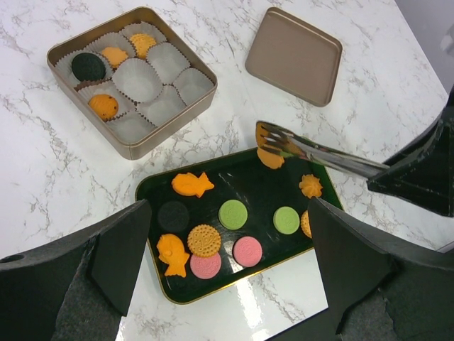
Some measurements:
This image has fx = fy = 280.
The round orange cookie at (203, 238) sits 26 cm from the gripper's fingertips.
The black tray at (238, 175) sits 31 cm from the gripper's fingertips.
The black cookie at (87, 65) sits 39 cm from the gripper's fingertips.
